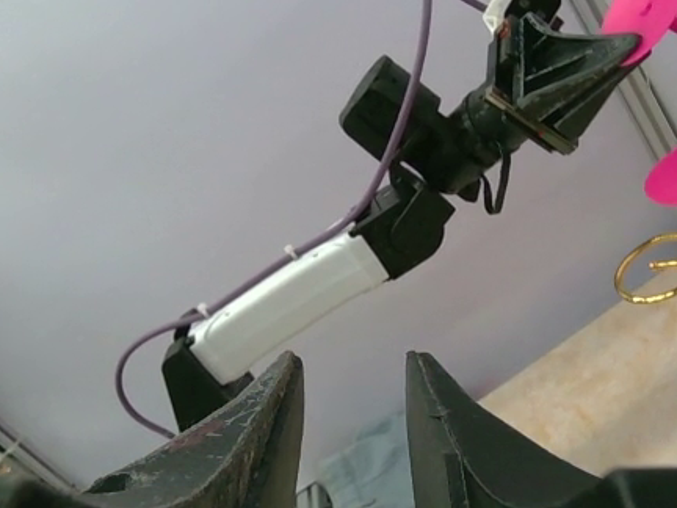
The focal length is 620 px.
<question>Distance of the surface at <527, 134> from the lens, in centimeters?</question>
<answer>42.9 cm</answer>
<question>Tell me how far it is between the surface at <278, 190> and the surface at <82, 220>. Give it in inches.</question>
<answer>10.3 in</answer>
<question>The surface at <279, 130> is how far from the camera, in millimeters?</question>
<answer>811 mm</answer>
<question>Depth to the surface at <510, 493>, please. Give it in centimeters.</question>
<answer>6.4 cm</answer>
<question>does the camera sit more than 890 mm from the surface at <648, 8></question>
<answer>No</answer>
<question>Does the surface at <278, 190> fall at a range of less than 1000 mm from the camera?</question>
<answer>Yes</answer>
